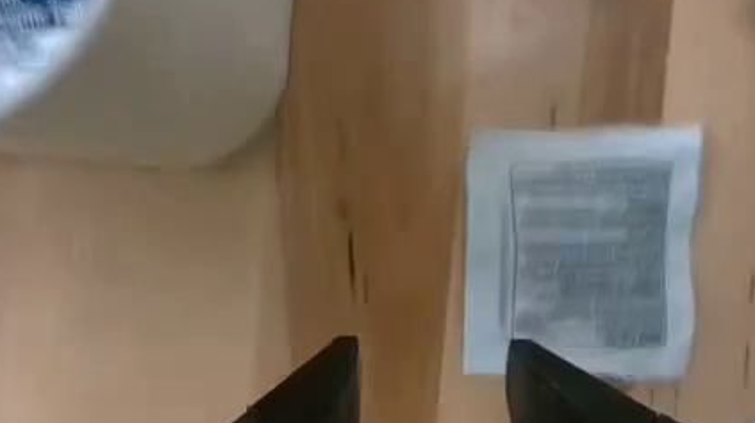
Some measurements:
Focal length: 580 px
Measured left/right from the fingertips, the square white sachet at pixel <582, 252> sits 3.1 cm right.
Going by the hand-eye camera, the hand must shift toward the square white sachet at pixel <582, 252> up.
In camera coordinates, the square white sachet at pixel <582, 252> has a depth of 12.5 cm.
